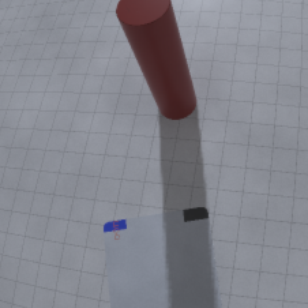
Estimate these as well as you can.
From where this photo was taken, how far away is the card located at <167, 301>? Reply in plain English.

From where the picture was taken, the card located at <167, 301> is about 18 centimetres away.

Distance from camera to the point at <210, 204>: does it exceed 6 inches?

yes

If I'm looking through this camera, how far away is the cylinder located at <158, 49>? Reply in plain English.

Looking through the camera, the cylinder located at <158, 49> is about 16 centimetres away.

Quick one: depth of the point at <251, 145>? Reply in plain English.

The range from the camera to the point at <251, 145> is 20 centimetres.

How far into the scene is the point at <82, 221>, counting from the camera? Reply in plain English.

The point at <82, 221> appears at a camera distance of 20 centimetres.

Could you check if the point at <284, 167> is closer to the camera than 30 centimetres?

yes

